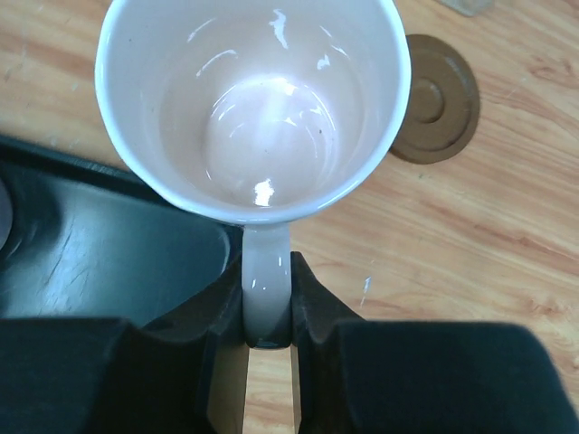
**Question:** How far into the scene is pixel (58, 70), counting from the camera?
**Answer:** Close to 23.7 cm.

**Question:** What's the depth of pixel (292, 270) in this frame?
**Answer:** The depth is 11.7 cm.

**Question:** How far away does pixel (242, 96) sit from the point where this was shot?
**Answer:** Around 13.9 cm.

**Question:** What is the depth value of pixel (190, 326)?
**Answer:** Around 7.3 cm.

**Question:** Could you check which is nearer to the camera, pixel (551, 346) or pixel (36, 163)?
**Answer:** That's pixel (36, 163).

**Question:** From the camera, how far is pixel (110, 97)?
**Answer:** The camera is 9.7 cm from pixel (110, 97).

